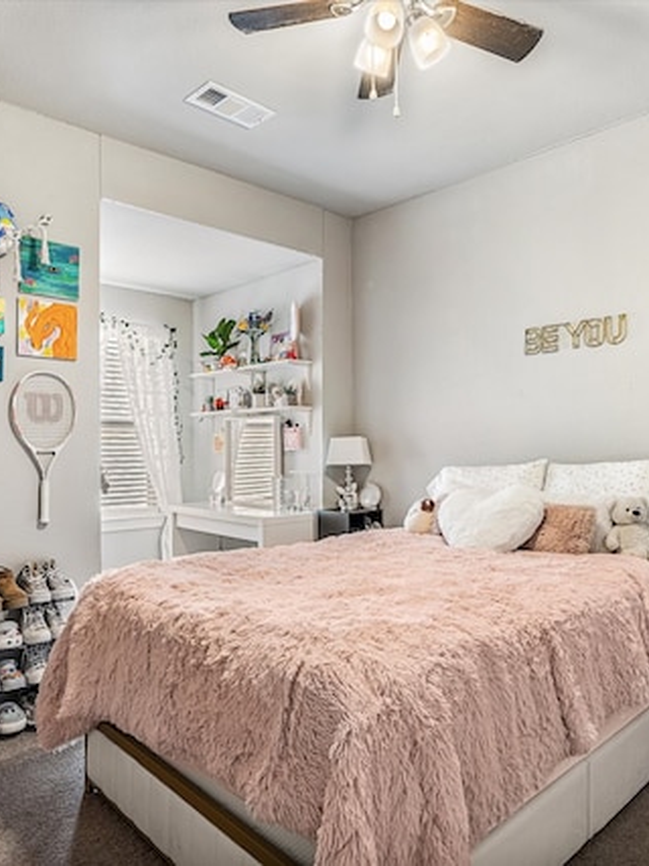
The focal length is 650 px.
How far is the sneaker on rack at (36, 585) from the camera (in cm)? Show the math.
Endpoints: (27, 563), (38, 604)
True span ~ 18.9 cm
Span in pixels = sqrt((38 - 27)**2 + (604 - 563)**2) = 42 px
Distance = focal length * true span / span in pixels = 650 * 18.9 / 42 = 292.5 cm
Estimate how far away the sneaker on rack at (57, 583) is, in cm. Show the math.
Endpoints: (52, 559), (67, 601)
True span ~ 20.4 cm
Span in pixels = sqrt((67 - 52)**2 + (601 - 559)**2) = 45 px
Distance = focal length * true span / span in pixels = 650 * 20.4 / 45 = 294.7 cm
